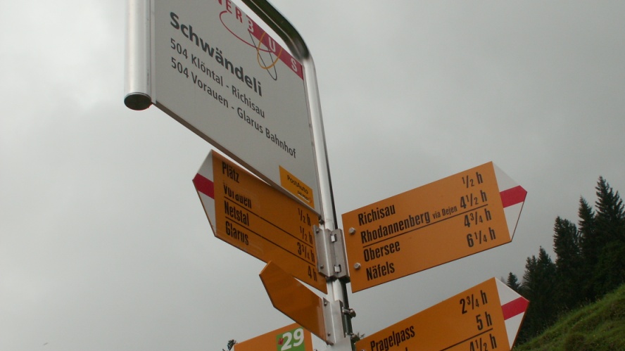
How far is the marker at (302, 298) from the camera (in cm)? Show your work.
Opposite edges: (259, 275), (336, 329)
Real span parallel to the image plane ≈ 23.8 cm
Span in the image = √((336 − 259)² + (329 − 275)²) = 94 px
Focal length ≈ 850 px
Depth = focal length × real span ÷ span in the image = 850 × 23.8 ÷ 94 = 215.2 cm
